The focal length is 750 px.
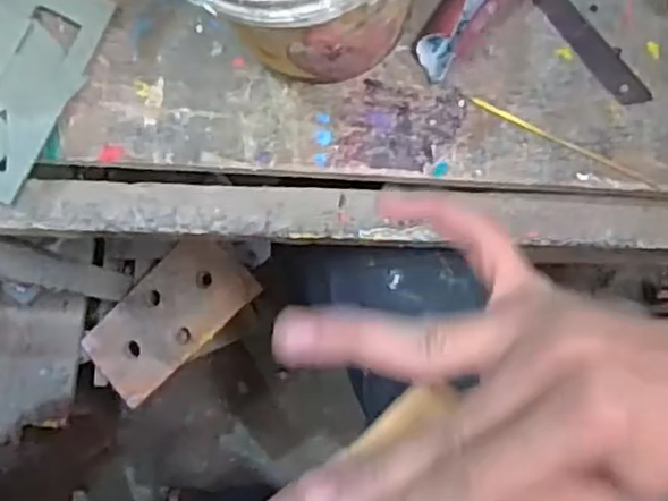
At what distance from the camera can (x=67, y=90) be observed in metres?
0.458

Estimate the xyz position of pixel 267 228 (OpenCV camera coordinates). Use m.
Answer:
(-0.040, -0.013, 0.457)

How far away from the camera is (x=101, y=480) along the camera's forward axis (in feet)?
3.555

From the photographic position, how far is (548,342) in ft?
0.757

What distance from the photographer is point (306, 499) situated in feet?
0.773

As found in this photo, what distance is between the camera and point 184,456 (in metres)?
1.041

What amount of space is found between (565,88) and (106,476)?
0.908 metres

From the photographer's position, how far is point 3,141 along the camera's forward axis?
458 millimetres

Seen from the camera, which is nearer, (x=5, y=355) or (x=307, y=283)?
(x=307, y=283)

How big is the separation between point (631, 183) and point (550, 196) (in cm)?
4.5

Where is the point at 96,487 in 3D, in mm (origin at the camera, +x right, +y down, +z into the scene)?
(-337, 338, 1082)

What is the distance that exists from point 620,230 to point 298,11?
0.228 metres

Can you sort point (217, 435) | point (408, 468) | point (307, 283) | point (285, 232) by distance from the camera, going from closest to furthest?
point (408, 468) < point (285, 232) < point (307, 283) < point (217, 435)

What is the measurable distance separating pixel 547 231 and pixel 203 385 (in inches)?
27.99

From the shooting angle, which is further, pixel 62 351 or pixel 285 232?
pixel 62 351

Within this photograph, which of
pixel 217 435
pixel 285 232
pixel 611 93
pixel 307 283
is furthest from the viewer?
pixel 217 435

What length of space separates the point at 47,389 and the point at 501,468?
0.689 metres

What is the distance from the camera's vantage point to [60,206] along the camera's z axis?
0.473 m

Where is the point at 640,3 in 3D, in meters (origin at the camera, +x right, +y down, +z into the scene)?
(0.176, -0.142, 0.420)

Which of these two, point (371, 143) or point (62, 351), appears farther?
point (62, 351)

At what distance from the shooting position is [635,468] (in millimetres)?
222

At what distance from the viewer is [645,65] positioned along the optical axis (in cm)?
41.4

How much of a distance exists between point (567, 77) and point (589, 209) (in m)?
0.076
